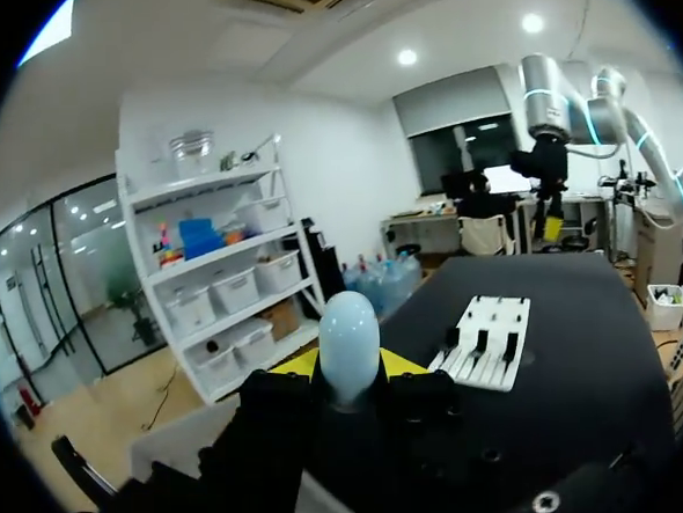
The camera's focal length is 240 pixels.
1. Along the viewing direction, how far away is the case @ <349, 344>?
8.9 cm
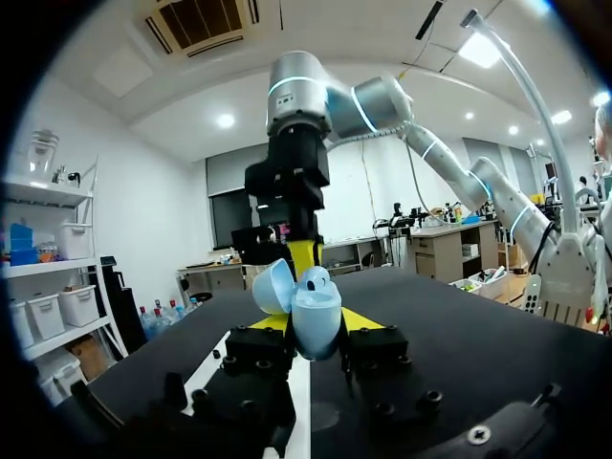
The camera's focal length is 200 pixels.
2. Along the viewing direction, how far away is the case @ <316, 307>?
9.1 cm
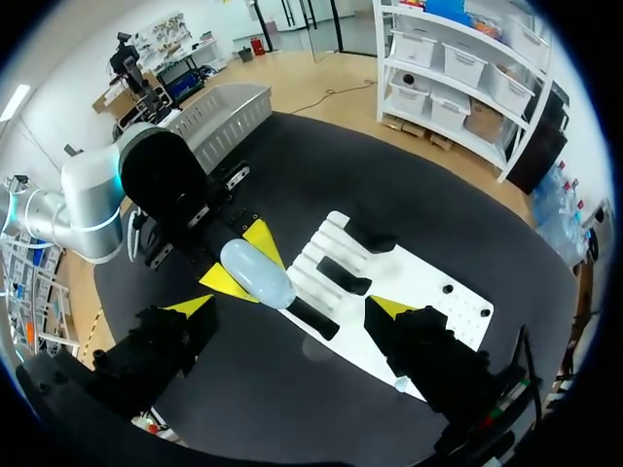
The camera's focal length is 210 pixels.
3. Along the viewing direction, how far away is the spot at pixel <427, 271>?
22.7 cm
